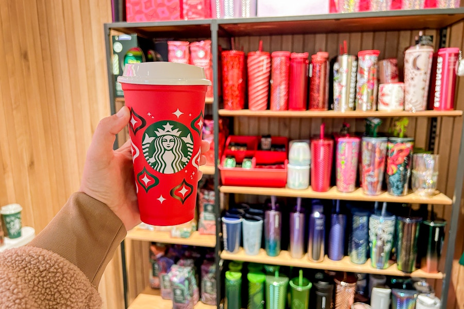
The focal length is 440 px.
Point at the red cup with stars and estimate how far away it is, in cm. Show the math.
Position in the image: (165, 137)
Edges: (164, 62), (167, 224)
Apparent size = √((167 − 164)² + (224 − 62)²) = 162 px
Actual size ≈ 16.7 cm
Depth = focal length × actual size ÷ apparent size = 440 × 16.7 ÷ 162 = 45.4 cm
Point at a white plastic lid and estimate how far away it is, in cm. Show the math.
Position in the image: (164, 73)
Edges: (118, 76), (205, 75)
Apparent size = √((205 − 118)² + (76 − 75)²) = 87 px
Actual size ≈ 8.6 cm
Depth = focal length × actual size ÷ apparent size = 440 × 8.6 ÷ 87 = 43.5 cm
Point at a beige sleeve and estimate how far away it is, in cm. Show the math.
Position in the image: (83, 235)
Edges: (51, 220), (115, 250)
Apparent size = √((115 − 51)² + (250 − 220)²) = 71 px
Actual size ≈ 7.6 cm
Depth = focal length × actual size ÷ apparent size = 440 × 7.6 ÷ 71 = 47.1 cm
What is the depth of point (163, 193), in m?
0.47
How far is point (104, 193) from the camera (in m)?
0.52
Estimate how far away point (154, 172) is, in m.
0.47
